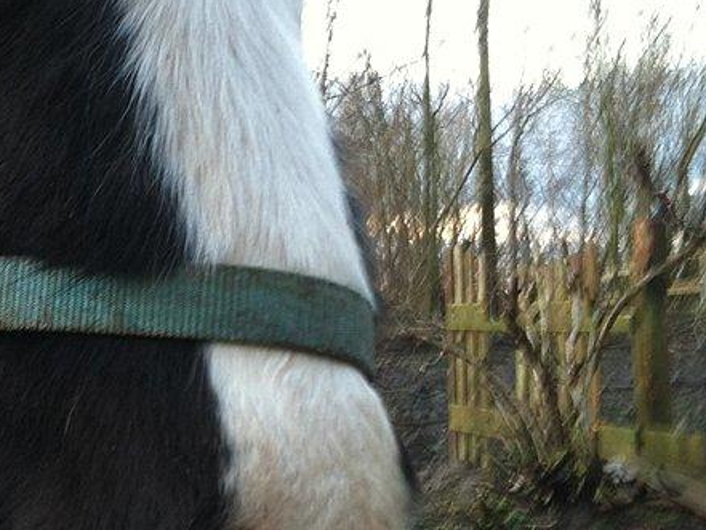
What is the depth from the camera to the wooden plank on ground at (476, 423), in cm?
698.4
